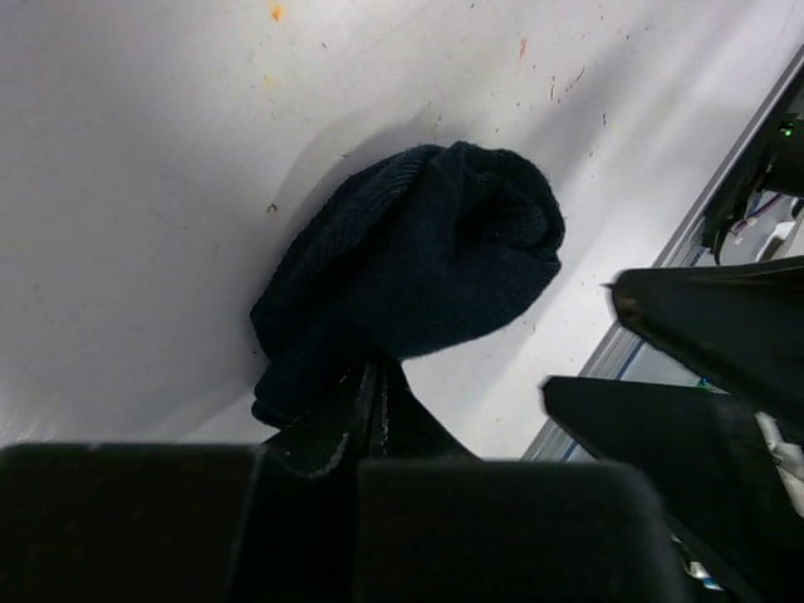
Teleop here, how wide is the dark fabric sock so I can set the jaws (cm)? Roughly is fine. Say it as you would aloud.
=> five centimetres
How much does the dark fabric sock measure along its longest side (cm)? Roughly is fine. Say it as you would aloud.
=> nine centimetres
